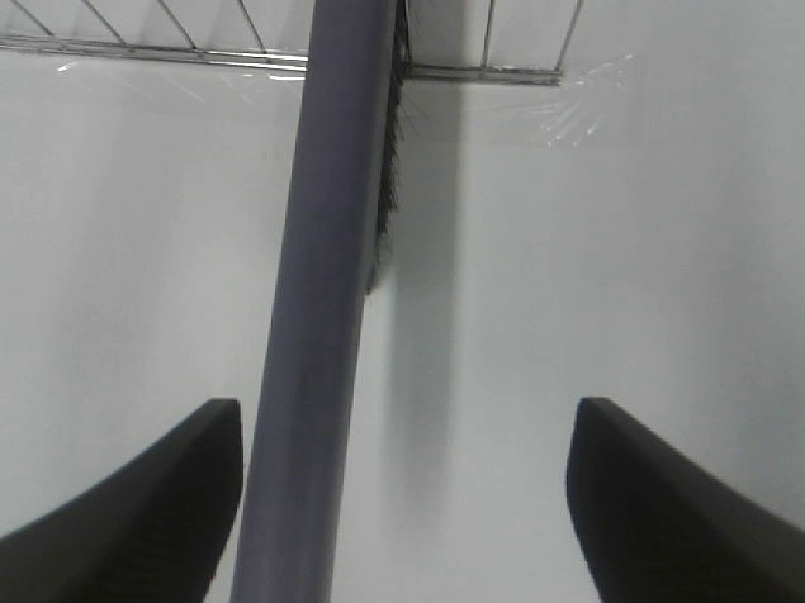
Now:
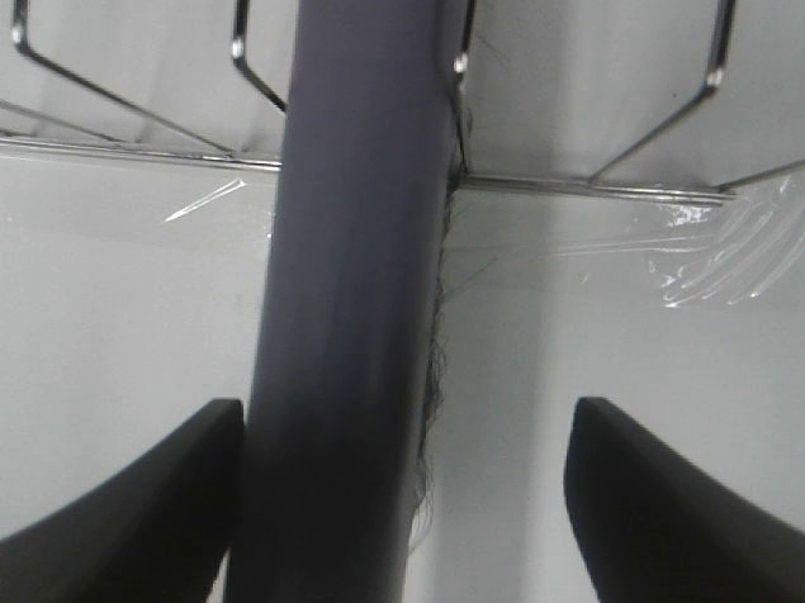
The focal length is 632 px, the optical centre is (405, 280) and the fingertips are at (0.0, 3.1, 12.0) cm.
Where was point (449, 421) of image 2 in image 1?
[402, 227]
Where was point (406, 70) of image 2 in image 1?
out of view
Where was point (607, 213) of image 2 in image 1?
[494, 91]
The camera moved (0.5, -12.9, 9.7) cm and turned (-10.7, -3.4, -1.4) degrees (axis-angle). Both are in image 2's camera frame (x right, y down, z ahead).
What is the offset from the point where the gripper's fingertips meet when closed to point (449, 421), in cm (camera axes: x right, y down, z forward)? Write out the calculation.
Same point in image 1: (402, 227)
Lens distortion: small
Corrected for the turn = (402, 227) rotated by (10.7, 3.4, 1.4) degrees = (443, 105)
Disparity in y = 105 - 421 = -316 px
Pixels from centre = 105 - 280 = -175 px
Depth = (focal length × move down - pixels from centre × move ahead) / disparity = (632 × (-12.9) - (-175) × 9.7) / (-316) = (-8152.8 - (-1697.5)) / (-316) = -6455.3 / (-316) = 20.4 cm
Right of the camera = (x - centre x) × depth / focal length = (449 - 405) × 20.4 / 632 = 1.4 cm
Down from the camera = (y - centre y) × depth / focal length = (421 - 280) × 20.4 / 632 = 4.6 cm
Offset = (right, down, depth) - fingertips = (1.4, 4.6, 20.4) - (0.0, 3.1, 12.0) = (1.4, 1.5, 8.4) cm
Between the fingers? no
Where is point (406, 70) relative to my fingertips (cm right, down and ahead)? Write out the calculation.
Same point in image 1: out of view, so can't triangulate
Depth by eye ≈ 10.5 cm
Right of the camera = (x - centre x) × depth / focal length = (406 - 405) × 10.5 / 632 = 0.0 cm
Down from the camera = (y - centre y) × depth / focal length = (70 - 280) × 10.5 / 632 = -3.5 cm
Offset = (right, down, depth) - fingertips = (0.0, -3.5, 10.5) - (0.0, 3.1, 12.0) = (0.0, -6.6, -1.5) cm
Between the fingers? no
